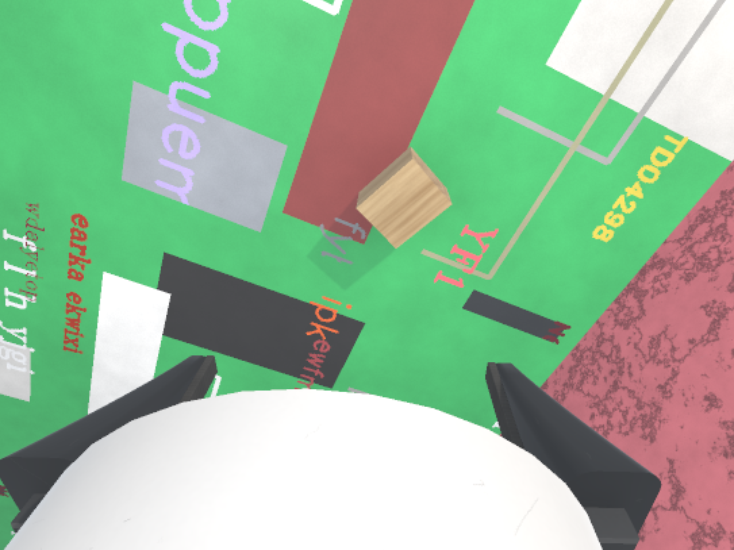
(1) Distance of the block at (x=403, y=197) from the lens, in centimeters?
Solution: The camera is separated from the block at (x=403, y=197) by 23.9 cm.
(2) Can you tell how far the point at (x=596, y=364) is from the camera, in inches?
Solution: The range from the camera to the point at (x=596, y=364) is 29.6 in.
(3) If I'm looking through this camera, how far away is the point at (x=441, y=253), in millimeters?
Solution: The point at (x=441, y=253) sits 285 mm from the camera.
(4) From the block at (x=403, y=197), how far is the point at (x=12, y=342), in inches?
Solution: The point at (x=12, y=342) lies at a distance from the block at (x=403, y=197) of about 12.9 in.
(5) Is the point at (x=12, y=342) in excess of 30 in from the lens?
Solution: No.
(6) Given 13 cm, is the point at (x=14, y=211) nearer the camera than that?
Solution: No.
